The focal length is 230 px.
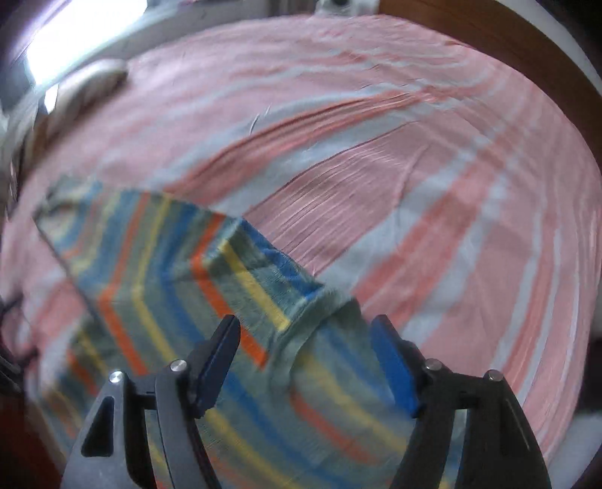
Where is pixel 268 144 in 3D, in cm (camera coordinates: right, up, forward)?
(-3.5, 11.9, 21.9)

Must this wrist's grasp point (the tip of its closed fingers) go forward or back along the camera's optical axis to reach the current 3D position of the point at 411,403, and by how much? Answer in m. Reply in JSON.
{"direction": "back", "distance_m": 0.070}

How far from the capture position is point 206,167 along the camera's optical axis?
20.4cm

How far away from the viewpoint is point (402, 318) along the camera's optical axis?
163mm

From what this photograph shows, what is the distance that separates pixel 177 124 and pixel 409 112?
325 millimetres

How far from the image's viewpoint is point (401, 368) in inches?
2.89

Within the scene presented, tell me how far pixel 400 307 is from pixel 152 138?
340 millimetres

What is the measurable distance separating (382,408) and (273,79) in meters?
0.424

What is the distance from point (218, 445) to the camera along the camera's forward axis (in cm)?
11.7

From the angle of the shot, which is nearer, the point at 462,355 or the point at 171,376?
the point at 171,376

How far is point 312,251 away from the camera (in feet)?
0.587

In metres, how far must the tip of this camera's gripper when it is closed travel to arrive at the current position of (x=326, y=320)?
0.036

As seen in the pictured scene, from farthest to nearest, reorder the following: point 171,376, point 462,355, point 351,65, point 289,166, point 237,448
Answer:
1. point 351,65
2. point 289,166
3. point 462,355
4. point 237,448
5. point 171,376

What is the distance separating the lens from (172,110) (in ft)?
0.819

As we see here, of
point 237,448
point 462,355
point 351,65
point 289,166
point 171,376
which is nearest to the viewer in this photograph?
point 171,376

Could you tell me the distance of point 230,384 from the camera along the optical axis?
138 millimetres

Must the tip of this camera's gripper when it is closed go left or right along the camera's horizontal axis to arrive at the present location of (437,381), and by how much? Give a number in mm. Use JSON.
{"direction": "right", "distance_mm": 44}

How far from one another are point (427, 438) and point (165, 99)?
1.516ft

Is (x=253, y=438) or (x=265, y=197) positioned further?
(x=265, y=197)

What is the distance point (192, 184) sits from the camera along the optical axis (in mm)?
197

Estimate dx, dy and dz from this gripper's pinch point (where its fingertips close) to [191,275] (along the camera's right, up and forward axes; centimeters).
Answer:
(-8.8, 2.4, 3.8)

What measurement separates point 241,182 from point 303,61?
1.041 ft

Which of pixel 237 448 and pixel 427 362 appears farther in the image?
pixel 237 448

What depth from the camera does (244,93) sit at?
10.24 inches

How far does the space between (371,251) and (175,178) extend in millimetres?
200

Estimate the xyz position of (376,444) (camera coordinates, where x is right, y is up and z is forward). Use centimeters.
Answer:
(5.4, -13.8, 12.6)

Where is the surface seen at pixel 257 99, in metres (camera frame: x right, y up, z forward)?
(-0.061, 0.214, 0.254)
